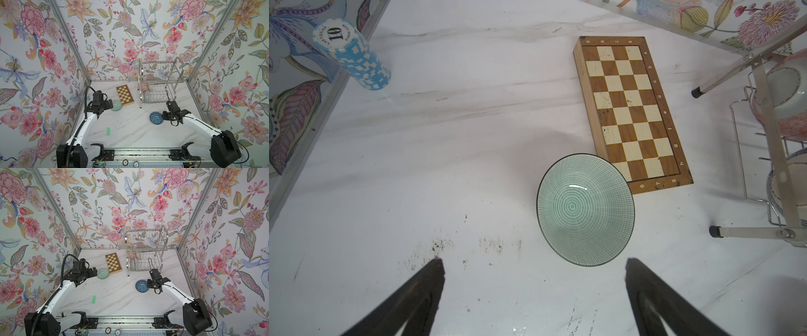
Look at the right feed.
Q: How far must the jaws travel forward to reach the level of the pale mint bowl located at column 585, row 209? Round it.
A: ~14 cm
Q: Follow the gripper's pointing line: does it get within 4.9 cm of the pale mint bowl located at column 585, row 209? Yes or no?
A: No
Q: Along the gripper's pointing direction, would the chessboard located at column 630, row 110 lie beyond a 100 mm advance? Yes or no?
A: Yes
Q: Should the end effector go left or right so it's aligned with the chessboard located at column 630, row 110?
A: Right
